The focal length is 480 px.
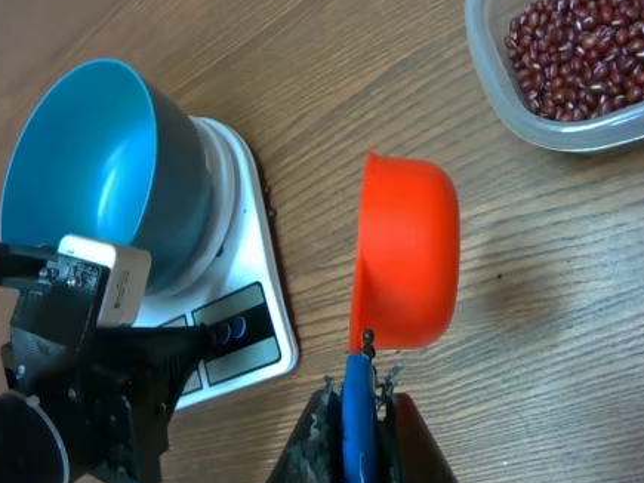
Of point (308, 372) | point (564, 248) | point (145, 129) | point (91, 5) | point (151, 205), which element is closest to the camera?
point (564, 248)

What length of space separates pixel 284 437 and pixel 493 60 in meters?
0.264

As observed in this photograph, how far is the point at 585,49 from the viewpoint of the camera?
21.8 centimetres

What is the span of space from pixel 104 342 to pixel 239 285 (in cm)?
9.2

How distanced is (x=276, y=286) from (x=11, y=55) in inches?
19.38

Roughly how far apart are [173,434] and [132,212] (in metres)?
0.175

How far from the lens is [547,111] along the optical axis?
0.736 ft

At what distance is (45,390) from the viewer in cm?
25.1

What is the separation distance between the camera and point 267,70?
399 mm

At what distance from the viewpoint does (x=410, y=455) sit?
0.066 metres

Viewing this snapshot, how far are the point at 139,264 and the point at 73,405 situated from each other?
2.96 inches

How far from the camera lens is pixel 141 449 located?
0.255m

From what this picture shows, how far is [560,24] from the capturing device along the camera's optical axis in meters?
0.231

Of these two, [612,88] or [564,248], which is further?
[564,248]

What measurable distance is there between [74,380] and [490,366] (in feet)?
0.707

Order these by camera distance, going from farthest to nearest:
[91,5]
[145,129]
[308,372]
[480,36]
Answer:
1. [91,5]
2. [145,129]
3. [308,372]
4. [480,36]

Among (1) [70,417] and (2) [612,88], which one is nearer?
(2) [612,88]

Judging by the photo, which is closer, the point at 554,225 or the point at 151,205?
the point at 554,225

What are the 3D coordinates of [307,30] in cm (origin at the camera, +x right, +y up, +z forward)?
(-1.1, 16.7, 38.2)

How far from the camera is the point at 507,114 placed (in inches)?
8.08

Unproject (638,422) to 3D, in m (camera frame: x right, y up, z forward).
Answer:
(0.152, -0.088, 0.214)

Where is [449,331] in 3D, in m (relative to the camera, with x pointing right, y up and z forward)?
(0.075, -0.052, 0.275)

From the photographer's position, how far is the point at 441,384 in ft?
0.891
